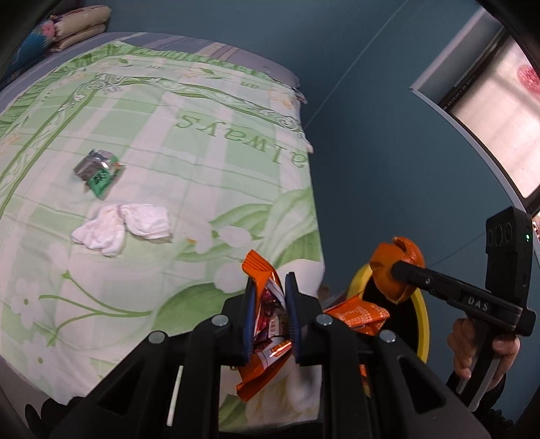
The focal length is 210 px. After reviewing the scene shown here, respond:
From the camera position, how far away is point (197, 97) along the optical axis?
0.457 metres

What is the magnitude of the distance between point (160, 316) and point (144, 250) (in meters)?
0.090

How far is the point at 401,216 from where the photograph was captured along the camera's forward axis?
1.933 ft

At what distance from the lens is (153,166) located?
31.4 cm

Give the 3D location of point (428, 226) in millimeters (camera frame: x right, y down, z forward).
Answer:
(464, -11, 482)

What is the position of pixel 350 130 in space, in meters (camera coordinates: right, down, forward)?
(0.447, -0.553, 0.996)

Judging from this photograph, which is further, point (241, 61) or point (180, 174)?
point (241, 61)

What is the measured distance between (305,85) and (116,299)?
172.1cm

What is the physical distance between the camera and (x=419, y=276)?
15.0 cm

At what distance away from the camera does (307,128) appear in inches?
63.10

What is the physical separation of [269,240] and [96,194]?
299 mm

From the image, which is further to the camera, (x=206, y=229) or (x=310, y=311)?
(x=206, y=229)

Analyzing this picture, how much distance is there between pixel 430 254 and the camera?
0.452 meters

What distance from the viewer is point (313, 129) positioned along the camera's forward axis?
1.489 metres

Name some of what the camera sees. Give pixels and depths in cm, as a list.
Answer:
- crumpled orange snack wrapper (267, 341): 10.5 cm
- orange peel (386, 274): 17.8 cm
- yellow-rimmed bin (424, 324): 33.1 cm
- white crumpled tissue (122, 228): 22.8 cm
- small green-and-silver wrapper (98, 170): 23.3 cm
- bed (189, 162): 35.2 cm

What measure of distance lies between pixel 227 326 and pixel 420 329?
0.472 meters

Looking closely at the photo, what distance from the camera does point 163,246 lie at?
25.6cm

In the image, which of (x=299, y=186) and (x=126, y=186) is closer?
(x=126, y=186)
